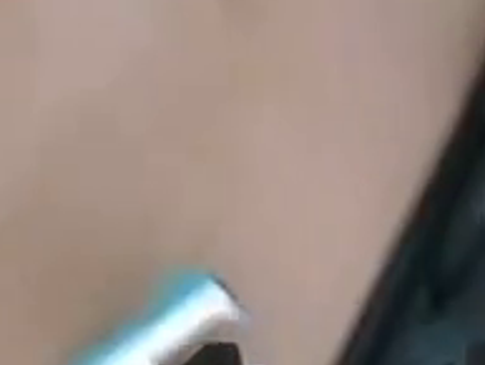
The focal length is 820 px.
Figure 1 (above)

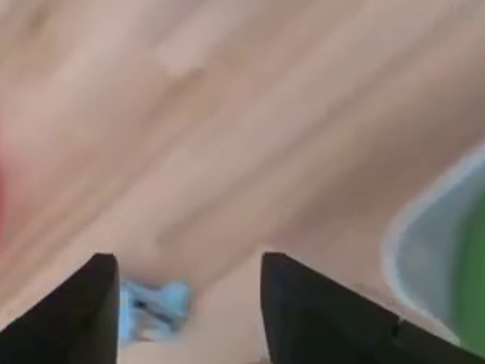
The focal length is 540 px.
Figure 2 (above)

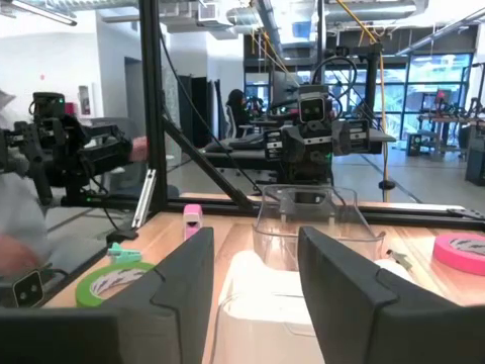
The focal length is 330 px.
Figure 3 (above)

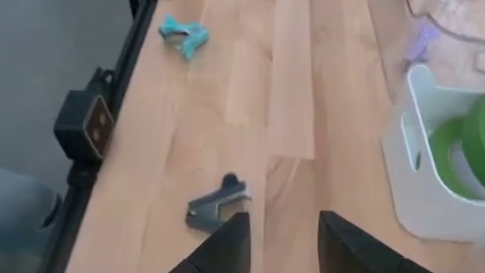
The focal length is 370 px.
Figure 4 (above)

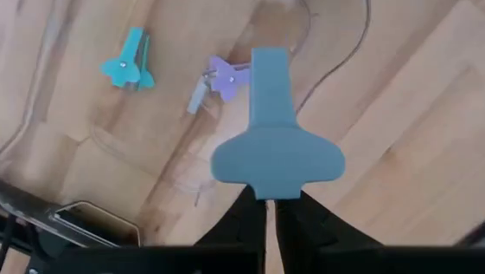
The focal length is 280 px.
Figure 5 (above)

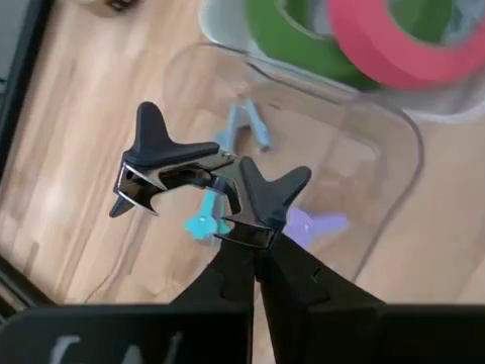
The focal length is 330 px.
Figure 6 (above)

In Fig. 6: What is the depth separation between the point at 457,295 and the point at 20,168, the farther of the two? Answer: Estimated 0.175 m.
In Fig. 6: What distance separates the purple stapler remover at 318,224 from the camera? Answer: Somewhere near 0.256 m.
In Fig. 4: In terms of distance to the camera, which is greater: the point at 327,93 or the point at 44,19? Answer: The point at 44,19 is the more distant one.
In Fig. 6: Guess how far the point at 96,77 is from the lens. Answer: Close to 0.382 m.
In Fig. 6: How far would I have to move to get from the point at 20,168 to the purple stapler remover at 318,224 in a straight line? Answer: Looks like 0.409 m.
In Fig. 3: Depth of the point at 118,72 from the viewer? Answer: It's 5.283 m away.
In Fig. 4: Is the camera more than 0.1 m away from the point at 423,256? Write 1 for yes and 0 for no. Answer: 1
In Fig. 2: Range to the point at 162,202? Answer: Depth: 0.297 m.
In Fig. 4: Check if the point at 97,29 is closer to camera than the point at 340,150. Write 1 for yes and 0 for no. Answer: 0
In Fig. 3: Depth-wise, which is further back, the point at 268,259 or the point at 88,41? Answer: The point at 88,41.
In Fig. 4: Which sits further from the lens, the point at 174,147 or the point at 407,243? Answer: The point at 174,147 is further away.
